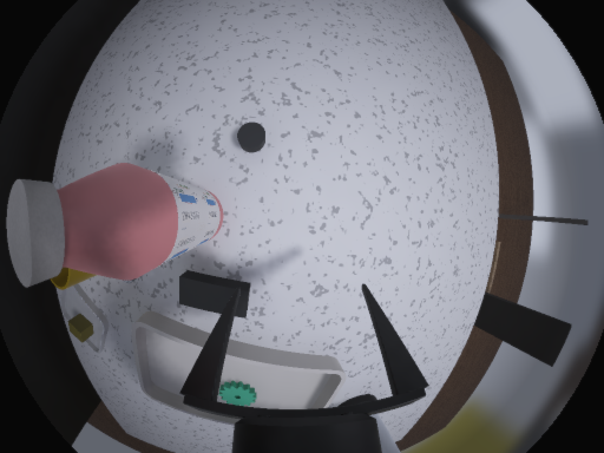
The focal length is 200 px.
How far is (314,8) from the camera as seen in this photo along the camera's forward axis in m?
0.185

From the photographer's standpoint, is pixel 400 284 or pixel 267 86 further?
pixel 400 284

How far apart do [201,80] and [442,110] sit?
14.50 inches

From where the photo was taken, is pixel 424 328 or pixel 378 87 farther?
pixel 424 328

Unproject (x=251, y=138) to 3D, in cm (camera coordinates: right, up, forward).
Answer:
(-4.9, 8.6, 17.7)

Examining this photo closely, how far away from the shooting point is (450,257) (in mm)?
254

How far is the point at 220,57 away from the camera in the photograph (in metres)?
0.174

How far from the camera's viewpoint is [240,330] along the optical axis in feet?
0.674

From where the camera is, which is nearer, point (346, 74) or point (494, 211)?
point (346, 74)

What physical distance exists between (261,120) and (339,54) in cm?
15.7

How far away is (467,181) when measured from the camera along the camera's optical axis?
0.253m

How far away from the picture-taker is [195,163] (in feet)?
0.604

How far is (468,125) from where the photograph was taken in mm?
250

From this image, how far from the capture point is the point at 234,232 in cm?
19.7

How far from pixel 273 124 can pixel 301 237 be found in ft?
0.419

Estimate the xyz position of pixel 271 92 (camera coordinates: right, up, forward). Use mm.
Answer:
(-35, 155, 191)

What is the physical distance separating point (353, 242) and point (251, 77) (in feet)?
0.762
